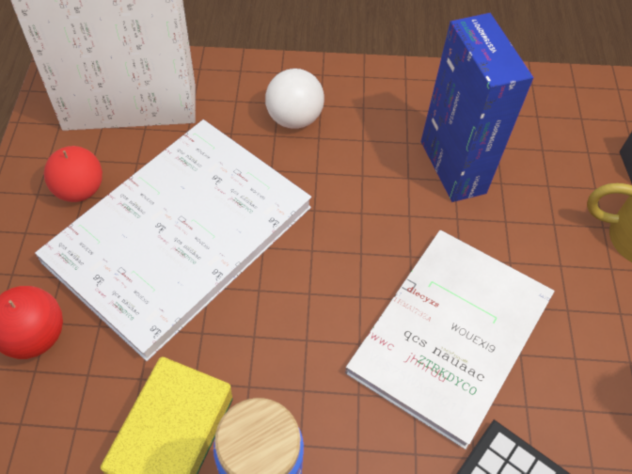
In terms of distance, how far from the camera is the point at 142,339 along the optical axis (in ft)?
2.17

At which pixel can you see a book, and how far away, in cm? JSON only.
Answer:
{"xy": [173, 236], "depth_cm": 72.3}

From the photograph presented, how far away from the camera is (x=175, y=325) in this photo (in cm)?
67.8

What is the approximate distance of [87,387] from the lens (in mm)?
654

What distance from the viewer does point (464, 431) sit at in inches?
24.86

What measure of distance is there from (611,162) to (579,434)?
326mm

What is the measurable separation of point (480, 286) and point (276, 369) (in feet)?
0.71

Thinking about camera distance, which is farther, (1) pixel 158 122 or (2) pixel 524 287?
(1) pixel 158 122

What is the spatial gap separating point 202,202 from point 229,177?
43 mm

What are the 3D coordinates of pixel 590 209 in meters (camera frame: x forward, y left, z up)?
(0.743, -0.278, 0.028)

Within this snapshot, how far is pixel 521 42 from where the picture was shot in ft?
7.49

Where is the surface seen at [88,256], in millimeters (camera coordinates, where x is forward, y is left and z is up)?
(707, 229, -19)

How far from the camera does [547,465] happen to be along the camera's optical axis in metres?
0.62

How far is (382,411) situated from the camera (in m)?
0.65

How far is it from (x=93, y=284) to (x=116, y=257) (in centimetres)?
3.6

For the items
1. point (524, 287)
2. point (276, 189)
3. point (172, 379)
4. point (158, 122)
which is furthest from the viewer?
point (158, 122)

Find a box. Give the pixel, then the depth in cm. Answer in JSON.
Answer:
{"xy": [473, 105], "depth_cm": 67.6}

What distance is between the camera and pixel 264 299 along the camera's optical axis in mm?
711

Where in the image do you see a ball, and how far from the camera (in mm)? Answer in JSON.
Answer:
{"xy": [294, 98], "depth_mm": 779}

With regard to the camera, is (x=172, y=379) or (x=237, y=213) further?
(x=237, y=213)
